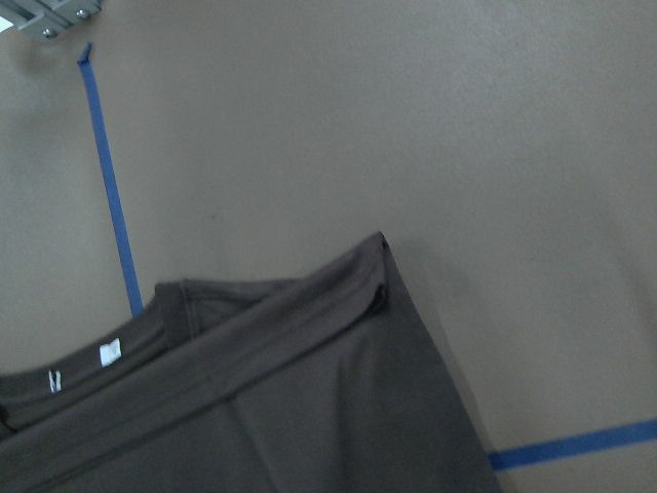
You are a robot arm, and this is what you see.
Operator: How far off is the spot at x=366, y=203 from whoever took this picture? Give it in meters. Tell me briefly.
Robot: The spot at x=366, y=203 sits 0.289 meters from the camera.
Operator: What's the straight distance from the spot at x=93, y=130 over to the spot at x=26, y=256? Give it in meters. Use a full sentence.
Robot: Measured in 3D, the distance from the spot at x=93, y=130 to the spot at x=26, y=256 is 0.109 meters.
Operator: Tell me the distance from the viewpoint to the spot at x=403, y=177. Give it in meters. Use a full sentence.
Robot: The distance between the camera and the spot at x=403, y=177 comes out to 0.284 meters.
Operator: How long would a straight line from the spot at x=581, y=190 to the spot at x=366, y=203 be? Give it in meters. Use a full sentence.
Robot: The distance separating the spot at x=581, y=190 and the spot at x=366, y=203 is roughly 0.117 meters.
